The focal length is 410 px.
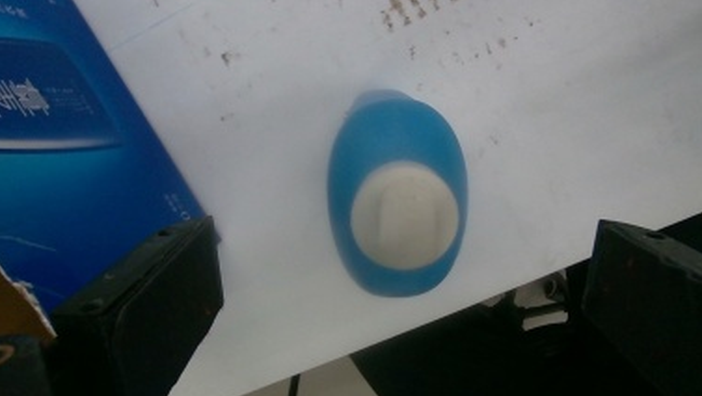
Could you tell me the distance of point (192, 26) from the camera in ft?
0.90

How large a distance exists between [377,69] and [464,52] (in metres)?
0.06

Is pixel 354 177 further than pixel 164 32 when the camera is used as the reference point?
No

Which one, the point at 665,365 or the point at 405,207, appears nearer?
the point at 665,365

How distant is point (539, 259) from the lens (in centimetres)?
30.3

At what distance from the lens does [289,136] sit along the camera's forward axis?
0.29 m

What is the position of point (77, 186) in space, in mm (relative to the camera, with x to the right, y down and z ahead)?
(-138, -6, 207)

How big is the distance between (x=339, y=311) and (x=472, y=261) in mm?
111

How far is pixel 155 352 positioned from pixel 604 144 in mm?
308

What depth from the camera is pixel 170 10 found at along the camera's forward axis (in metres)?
0.27

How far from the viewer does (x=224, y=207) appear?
30.6cm

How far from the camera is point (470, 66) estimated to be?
0.27 metres

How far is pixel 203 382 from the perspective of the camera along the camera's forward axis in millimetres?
342

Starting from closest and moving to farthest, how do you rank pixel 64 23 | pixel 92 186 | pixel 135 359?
pixel 135 359 → pixel 92 186 → pixel 64 23

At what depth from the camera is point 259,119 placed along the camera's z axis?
288 millimetres

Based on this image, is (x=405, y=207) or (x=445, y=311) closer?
(x=405, y=207)

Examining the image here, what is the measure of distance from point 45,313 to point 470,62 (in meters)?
0.27

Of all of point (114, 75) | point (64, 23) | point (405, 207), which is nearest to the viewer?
point (405, 207)

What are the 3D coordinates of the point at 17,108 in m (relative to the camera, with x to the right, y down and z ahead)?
(-0.158, -0.042, 0.195)

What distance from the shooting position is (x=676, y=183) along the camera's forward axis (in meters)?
0.29

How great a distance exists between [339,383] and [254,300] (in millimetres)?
850

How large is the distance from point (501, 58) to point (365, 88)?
9.3cm

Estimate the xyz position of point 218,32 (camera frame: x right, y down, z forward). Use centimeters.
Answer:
(-8.8, -11.1, 27.5)
